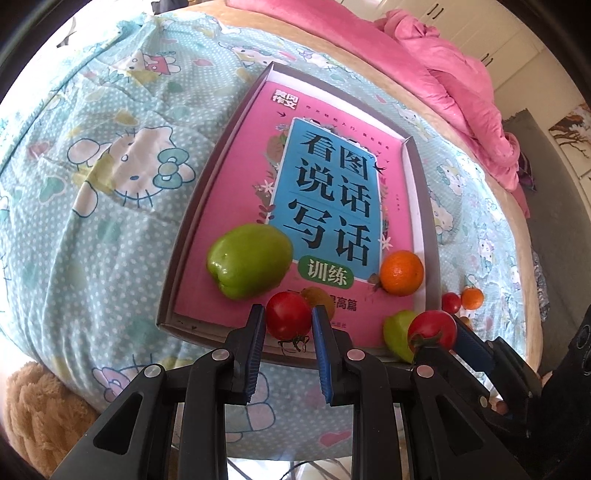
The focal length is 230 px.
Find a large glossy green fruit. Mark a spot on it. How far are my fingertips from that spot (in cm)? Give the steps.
Where the fingertips would meet: pixel (290, 312), depth ≈ 13.1 cm
Large glossy green fruit: pixel (250, 260), depth ≈ 12.1 cm
Forward = object depth - fingertip depth = 12.1 - 13.1 = -1.0 cm
Right of the fingertips ≈ -2.1 cm
Down from the fingertips ≈ -3.1 cm
Total distance = sqrt(forward^2 + right^2 + down^2) = sqrt((-1.0)^2 + (-2.1)^2 + (-3.1)^2) = 3.9 cm
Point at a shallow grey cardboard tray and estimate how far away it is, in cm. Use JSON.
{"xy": [192, 218], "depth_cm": 13.5}
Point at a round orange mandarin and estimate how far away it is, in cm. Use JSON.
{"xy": [402, 272], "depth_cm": 17.2}
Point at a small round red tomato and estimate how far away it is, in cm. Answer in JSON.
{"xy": [288, 315], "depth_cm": 12.0}
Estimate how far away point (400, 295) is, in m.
0.183
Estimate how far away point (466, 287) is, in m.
0.279
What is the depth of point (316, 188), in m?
0.199
